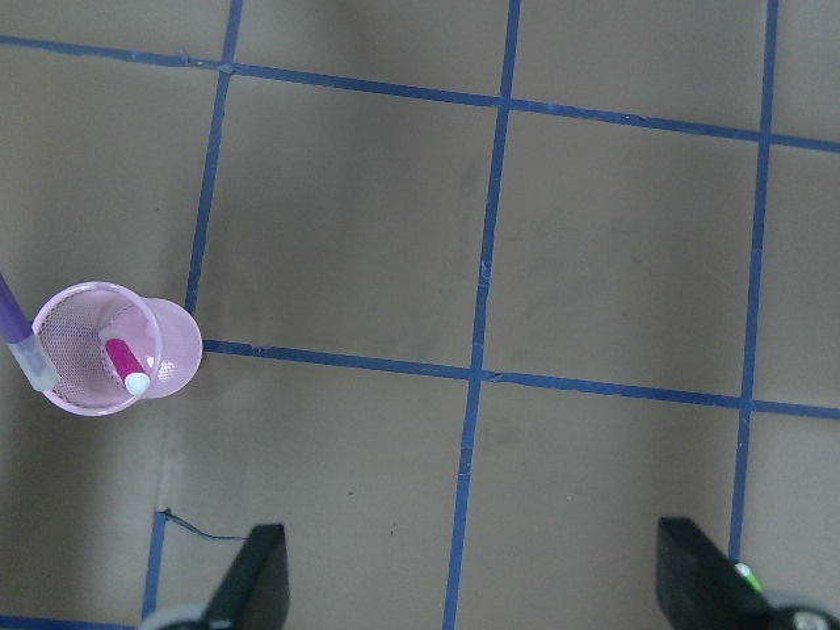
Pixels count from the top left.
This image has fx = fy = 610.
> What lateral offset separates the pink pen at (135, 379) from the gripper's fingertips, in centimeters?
Left 20.1 cm.
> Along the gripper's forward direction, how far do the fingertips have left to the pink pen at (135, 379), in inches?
About 9.4 in.
